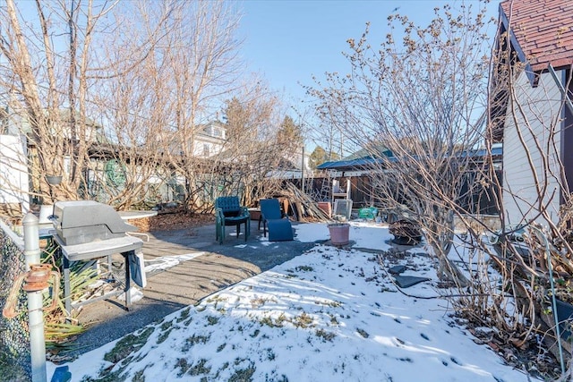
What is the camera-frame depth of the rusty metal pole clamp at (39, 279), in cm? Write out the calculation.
Edge pixels: (24, 278), (50, 278)
True span across the view ≈ 11.6 cm
Apparent span = 50 - 24 = 26 px
Focal length ≈ 260 px
Distance from the camera = focal length × true span / apparent span = 260 × 11.6 / 26 = 116.0 cm
